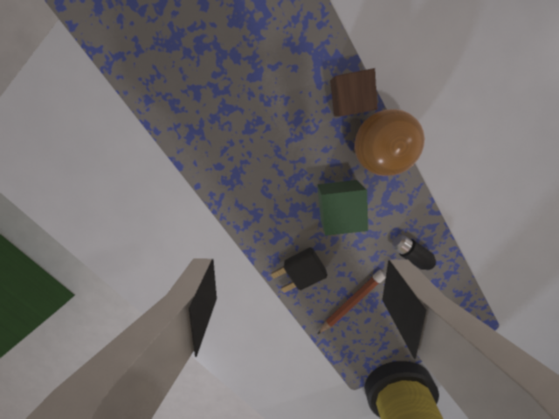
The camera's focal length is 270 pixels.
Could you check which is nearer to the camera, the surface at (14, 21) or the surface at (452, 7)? The surface at (452, 7)
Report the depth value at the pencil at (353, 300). 31.6 centimetres
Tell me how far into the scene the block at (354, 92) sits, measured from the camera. 22.4 centimetres
